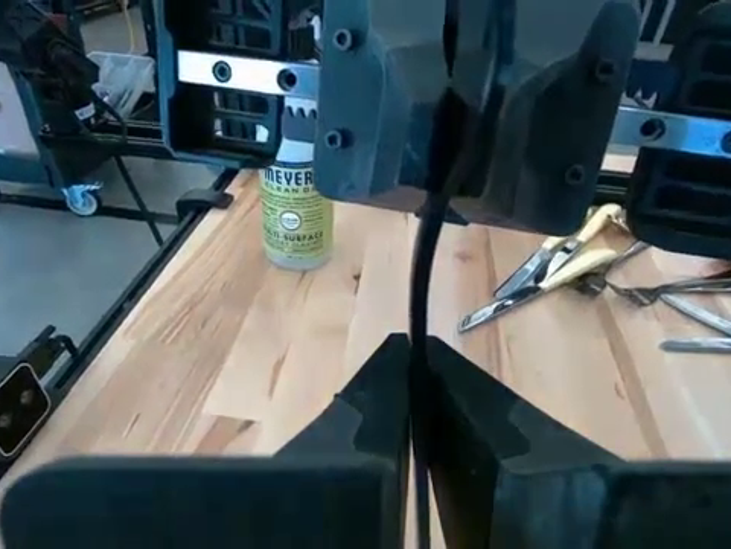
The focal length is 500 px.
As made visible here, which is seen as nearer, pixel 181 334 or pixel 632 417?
pixel 632 417

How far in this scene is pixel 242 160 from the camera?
0.520ft

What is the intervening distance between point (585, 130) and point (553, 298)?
14.58 inches

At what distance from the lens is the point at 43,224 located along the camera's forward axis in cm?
181.3

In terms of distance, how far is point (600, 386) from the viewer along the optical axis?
0.378 m

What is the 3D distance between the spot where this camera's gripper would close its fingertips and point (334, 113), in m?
0.063

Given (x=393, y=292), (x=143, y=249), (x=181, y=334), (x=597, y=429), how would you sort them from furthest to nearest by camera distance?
(x=143, y=249) → (x=393, y=292) → (x=181, y=334) → (x=597, y=429)

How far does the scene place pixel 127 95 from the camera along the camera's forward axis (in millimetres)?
2095

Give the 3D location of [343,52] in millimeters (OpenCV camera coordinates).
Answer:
(-5, -53, 118)

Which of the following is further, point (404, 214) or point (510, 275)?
point (404, 214)

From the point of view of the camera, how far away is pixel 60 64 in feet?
1.930

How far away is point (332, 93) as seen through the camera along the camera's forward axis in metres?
0.123

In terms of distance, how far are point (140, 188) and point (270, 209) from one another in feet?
5.869

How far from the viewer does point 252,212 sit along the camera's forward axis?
1.842 feet

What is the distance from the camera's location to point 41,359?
12.93 inches

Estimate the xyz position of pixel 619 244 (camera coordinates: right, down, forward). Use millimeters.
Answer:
(280, -33, 542)

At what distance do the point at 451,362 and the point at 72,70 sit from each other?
0.700 meters

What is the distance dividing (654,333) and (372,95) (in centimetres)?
41.0

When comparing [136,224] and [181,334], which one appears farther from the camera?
[136,224]

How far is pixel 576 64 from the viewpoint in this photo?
114 millimetres

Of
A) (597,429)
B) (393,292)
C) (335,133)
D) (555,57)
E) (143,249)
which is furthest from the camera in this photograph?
(143,249)

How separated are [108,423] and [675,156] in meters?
0.347

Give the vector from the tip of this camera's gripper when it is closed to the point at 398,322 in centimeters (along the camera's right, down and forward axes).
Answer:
(1.7, 2.4, 31.7)

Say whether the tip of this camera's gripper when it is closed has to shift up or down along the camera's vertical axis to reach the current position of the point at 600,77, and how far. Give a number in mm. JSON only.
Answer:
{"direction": "up", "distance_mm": 63}

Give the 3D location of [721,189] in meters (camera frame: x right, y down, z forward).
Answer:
(0.101, -0.024, 0.138)

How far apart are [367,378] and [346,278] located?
15.41 inches

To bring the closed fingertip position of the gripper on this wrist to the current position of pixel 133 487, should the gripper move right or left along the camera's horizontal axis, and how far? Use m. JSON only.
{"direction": "left", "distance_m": 0.027}
